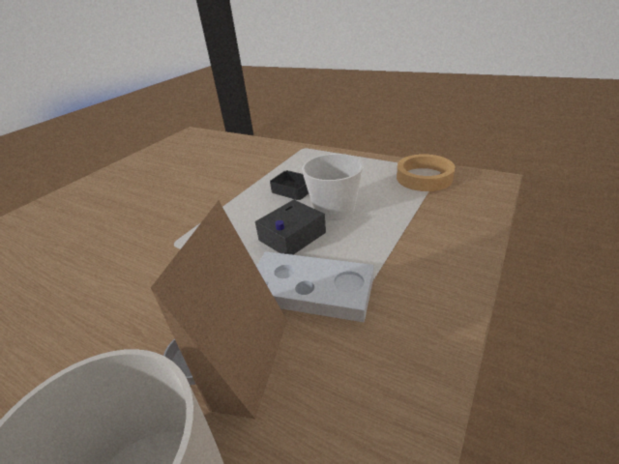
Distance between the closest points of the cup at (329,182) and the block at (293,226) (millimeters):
17 mm
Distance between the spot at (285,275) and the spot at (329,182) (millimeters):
146 mm
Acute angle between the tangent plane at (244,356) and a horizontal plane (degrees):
74 degrees
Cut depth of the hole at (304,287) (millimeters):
16 mm
